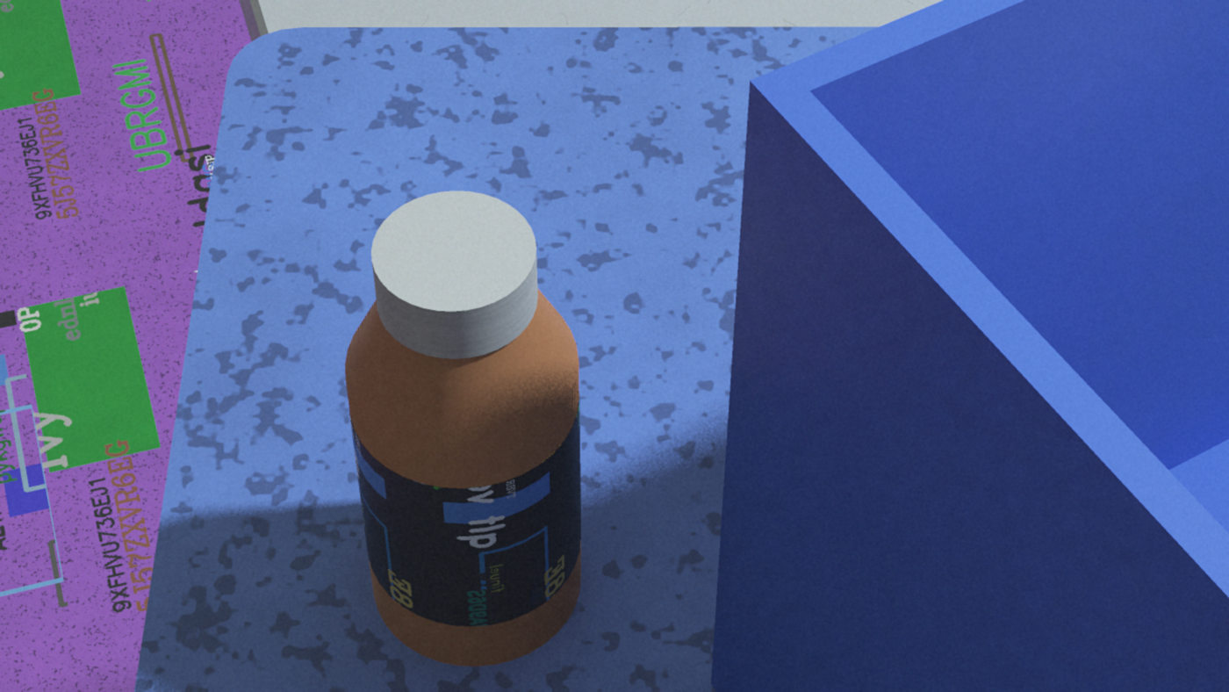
Which is closer: the bottle at pixel (466, 435), the surface at (363, 291)?
a. the bottle at pixel (466, 435)
b. the surface at (363, 291)
Answer: a
Using depth, how far is the bottle at pixel (466, 435) from the surface at (748, 637)?
a. 4.0 centimetres
b. 2.3 centimetres
c. 1.3 centimetres
d. 7.1 centimetres
Answer: d
Determine the distance from the surface at (1031, 457) to the surface at (363, 291).
a. 26.1 centimetres
b. 12.7 centimetres
Answer: a
Nearer to camera: the surface at (1177, 511), or the surface at (748, 637)?
a. the surface at (748, 637)
b. the surface at (1177, 511)
Answer: b
From where this photo was taken, how far away is the surface at (550, 428)?
a. 23.8 centimetres
b. 44.1 centimetres
Answer: b
Find the depth of the surface at (1031, 457).
a. 32.6 centimetres
b. 15.4 centimetres
Answer: a
Please compute the straight-line distance between the surface at (1177, 511) and the surface at (97, 336).
a. 136.8 centimetres
b. 214.2 centimetres
Answer: a
How far is it from the surface at (1175, 268) over to the surface at (550, 428)?
a. 12.7 centimetres
b. 23.4 centimetres
Answer: a
